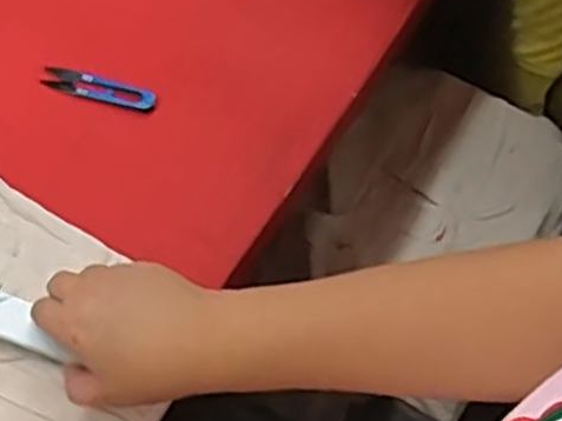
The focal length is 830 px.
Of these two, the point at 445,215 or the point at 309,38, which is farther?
the point at 445,215

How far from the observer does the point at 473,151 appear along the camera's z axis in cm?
97.3

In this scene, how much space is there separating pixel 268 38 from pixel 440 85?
327 millimetres

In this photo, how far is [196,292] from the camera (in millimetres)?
506

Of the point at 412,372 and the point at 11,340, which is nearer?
the point at 412,372

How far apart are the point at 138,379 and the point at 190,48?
1.149 ft

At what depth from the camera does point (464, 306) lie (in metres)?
0.434

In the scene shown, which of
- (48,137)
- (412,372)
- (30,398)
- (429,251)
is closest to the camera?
(412,372)

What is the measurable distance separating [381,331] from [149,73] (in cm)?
37.7

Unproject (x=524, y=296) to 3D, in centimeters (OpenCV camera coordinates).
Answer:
(11.8, 4.3, 41.7)

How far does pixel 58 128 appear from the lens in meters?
0.708

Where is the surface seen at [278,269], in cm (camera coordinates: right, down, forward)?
(-0.3, 6.2, 86.6)

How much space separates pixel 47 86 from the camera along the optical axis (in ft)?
2.368

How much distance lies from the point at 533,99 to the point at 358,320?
700mm

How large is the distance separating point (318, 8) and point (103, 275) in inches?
14.10

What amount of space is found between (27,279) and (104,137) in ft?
0.524

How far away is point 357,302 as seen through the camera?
459 mm

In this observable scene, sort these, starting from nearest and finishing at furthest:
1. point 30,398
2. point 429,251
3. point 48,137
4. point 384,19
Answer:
point 30,398
point 48,137
point 384,19
point 429,251

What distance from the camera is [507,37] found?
1.048 meters

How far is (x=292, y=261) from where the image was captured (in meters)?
0.872

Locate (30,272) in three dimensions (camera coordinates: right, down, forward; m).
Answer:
(-0.191, 0.047, 0.615)

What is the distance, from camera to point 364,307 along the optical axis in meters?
0.458
